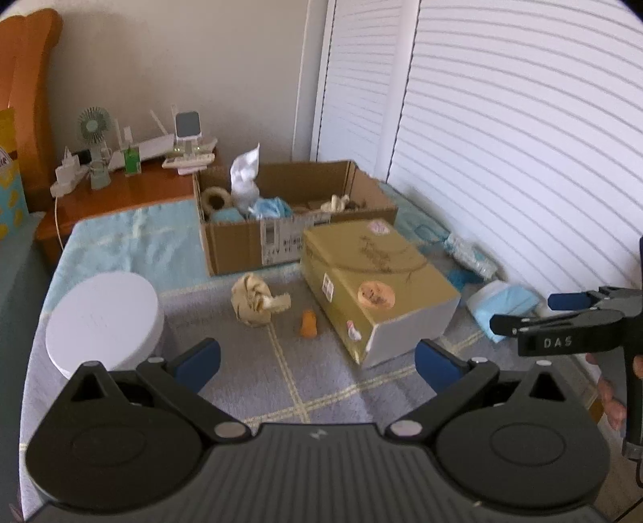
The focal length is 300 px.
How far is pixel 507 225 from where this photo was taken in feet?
1.155

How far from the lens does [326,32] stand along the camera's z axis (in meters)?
0.723

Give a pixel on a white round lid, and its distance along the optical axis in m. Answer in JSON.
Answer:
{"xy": [102, 322], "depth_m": 0.164}

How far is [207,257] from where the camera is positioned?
0.288 metres

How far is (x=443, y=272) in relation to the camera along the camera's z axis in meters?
0.343

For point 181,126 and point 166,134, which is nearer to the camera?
point 181,126

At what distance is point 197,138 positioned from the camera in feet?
2.118

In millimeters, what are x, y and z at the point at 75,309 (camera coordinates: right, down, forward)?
(-180, 29, 167)

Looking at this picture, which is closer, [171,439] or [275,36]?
[171,439]

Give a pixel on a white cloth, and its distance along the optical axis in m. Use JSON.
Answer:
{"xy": [244, 176], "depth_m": 0.350}

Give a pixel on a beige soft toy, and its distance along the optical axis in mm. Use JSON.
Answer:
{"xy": [255, 299], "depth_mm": 248}

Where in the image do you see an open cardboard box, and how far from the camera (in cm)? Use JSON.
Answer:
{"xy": [248, 245], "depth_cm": 29.8}

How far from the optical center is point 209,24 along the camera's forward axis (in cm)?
62.5

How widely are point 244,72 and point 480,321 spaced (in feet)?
3.056

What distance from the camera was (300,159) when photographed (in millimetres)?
1034

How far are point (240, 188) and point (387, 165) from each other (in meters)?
0.347

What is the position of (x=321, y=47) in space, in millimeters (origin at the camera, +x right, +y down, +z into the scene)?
(13, -726, 778)

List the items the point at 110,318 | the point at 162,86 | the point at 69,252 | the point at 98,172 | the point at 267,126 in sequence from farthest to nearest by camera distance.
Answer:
the point at 267,126 → the point at 162,86 → the point at 98,172 → the point at 69,252 → the point at 110,318

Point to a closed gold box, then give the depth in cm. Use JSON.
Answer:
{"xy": [374, 281], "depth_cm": 23.7}

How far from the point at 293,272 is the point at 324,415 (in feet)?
0.537

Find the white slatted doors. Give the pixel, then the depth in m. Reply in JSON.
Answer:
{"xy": [522, 140], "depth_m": 0.294}

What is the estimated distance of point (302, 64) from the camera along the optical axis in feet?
2.667

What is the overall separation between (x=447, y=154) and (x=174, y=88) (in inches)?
31.49
